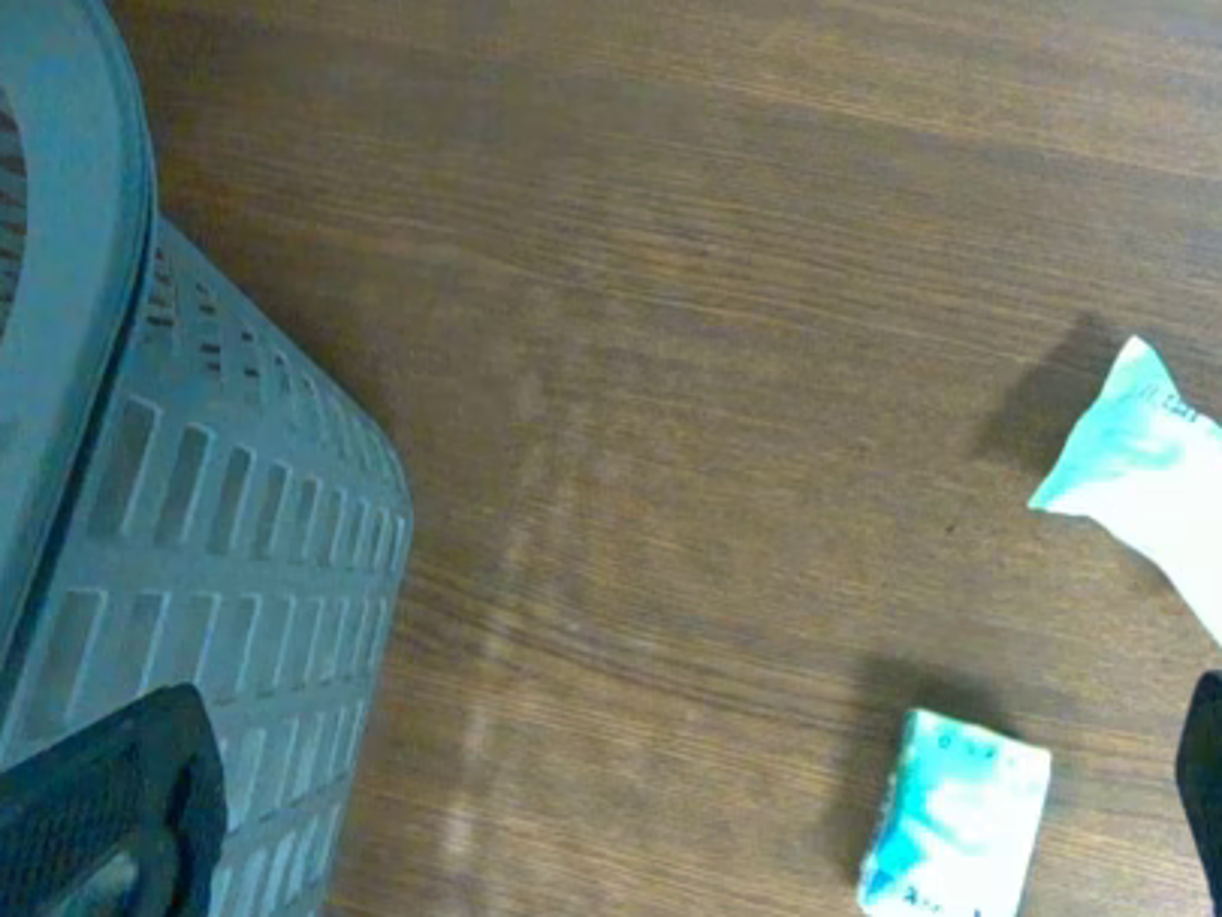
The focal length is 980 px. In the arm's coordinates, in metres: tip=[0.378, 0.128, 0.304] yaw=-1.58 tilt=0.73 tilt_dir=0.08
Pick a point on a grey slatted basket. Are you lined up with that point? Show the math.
Grey slatted basket: pixel (76, 493)
Going straight down, the gripper lands at: (768, 681)
Offset right in the picture: about -0.102 m
Offset up in the picture: about 0.032 m
Picture right, in the arm's axes = (cos(yaw), sin(yaw)) = (cos(-1.58), sin(-1.58)) = (-0.009, -1.000)
Picture up, in the arm's axes = (-sin(yaw), cos(yaw)) = (1.000, -0.009)
Move = offset right * picture right + offset up * picture up = -0.102 * (-0.009, -1.000) + 0.032 * (1.000, -0.009) = (0.033, 0.102) m
Target = tip + move = (0.378, 0.128) + (0.033, 0.102) = (0.411, 0.230) m
Distance to move = sqrt(0.033^2 + 0.102^2) = 0.107 m
Lined up (within 0.02 m)? 0.107 >= 0.02, so no
